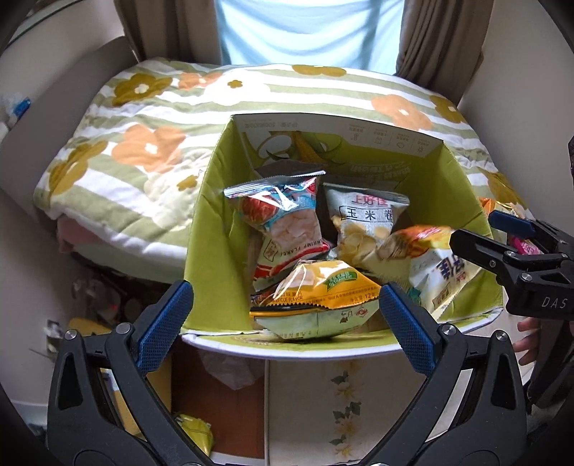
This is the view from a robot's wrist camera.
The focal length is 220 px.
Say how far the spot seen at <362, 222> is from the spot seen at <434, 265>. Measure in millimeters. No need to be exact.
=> 100mm
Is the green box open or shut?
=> The green box is open at the top.
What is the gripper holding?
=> Nothing.
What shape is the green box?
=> The green box is roughly rectangular.
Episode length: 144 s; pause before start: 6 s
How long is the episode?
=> The episode is 144 s long.
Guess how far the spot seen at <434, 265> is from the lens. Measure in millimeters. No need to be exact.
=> 179mm
